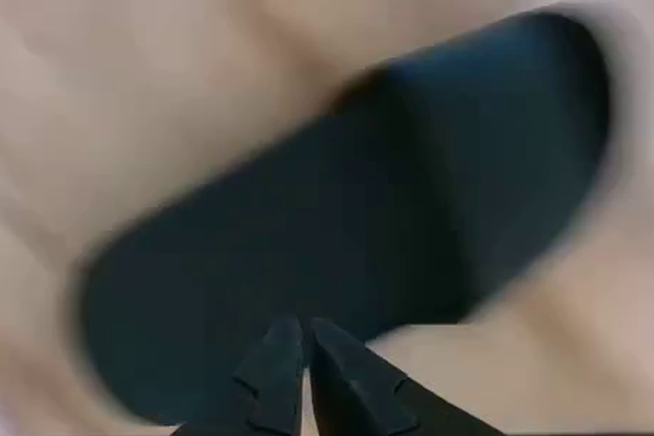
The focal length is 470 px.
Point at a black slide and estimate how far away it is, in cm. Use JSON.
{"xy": [385, 216], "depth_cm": 17.0}
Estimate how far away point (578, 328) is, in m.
0.230
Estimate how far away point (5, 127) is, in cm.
17.6
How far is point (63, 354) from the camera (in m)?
0.181
